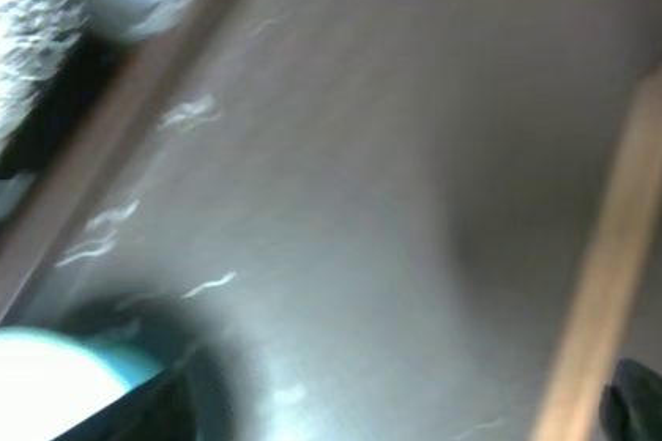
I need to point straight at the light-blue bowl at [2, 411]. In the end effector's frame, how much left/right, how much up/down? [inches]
Left 5.9 inches and down 3.0 inches.
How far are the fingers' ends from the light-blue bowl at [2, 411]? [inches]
Roughly 7.2 inches.
